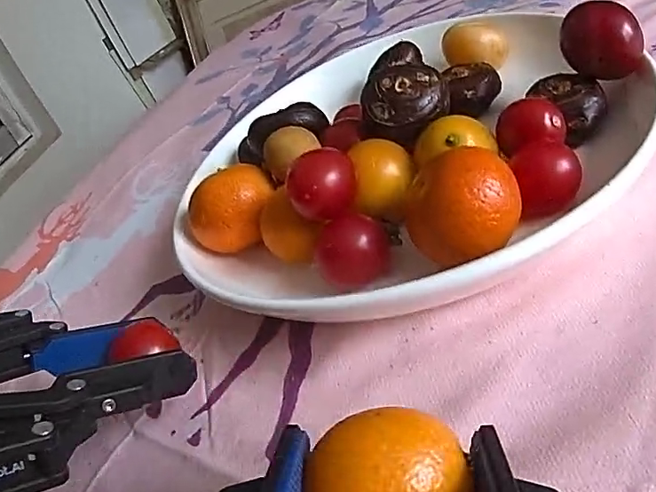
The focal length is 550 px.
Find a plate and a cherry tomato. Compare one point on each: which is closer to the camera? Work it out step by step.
Plate: pixel (252, 281), depth ≈ 24.1 cm
Cherry tomato: pixel (321, 185), depth ≈ 20.4 cm
Compare the depths: 20.4 < 24.1
Answer: cherry tomato
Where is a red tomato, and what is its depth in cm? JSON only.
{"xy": [533, 121], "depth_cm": 21.6}
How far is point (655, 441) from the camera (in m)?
0.139
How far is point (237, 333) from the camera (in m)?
0.246
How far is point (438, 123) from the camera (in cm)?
22.1
